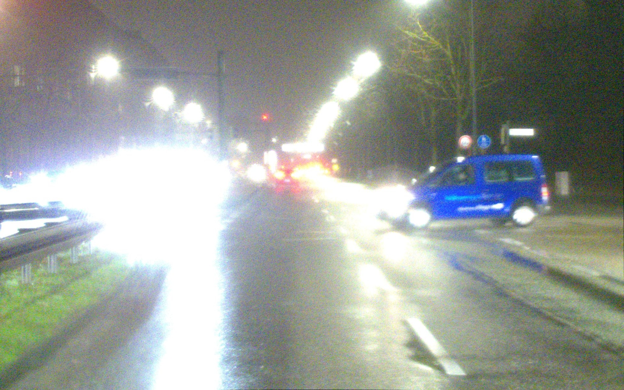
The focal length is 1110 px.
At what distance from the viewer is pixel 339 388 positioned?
7.99 metres

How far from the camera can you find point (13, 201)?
21.0m

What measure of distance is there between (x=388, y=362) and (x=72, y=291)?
4.33 meters

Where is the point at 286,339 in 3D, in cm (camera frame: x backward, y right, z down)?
(-1031, -22, 137)

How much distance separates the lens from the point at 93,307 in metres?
11.3

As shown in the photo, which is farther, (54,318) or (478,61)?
(478,61)

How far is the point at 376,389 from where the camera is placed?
7976mm

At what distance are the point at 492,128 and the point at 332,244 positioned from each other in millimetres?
32093

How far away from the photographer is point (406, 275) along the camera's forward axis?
16.3m

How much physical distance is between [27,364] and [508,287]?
312 inches

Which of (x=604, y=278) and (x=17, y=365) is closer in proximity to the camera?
(x=17, y=365)

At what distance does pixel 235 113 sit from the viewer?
1660 inches

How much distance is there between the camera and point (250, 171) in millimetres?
42269

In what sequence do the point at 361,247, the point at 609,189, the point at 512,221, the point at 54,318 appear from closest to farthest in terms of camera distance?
the point at 54,318, the point at 361,247, the point at 512,221, the point at 609,189

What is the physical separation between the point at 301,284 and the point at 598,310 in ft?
13.4

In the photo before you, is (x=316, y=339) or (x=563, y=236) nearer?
(x=316, y=339)

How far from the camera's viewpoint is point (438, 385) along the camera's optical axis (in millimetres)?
8138

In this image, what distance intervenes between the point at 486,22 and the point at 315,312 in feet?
145

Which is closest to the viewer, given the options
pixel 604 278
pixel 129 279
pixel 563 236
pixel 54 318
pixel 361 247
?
pixel 54 318

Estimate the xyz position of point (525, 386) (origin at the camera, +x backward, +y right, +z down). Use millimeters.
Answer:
(-8062, 1558, 1409)

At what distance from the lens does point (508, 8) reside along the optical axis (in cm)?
5608

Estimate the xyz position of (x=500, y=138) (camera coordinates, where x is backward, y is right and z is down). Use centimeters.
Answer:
(-5249, 901, -244)

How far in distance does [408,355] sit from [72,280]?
15.9 feet
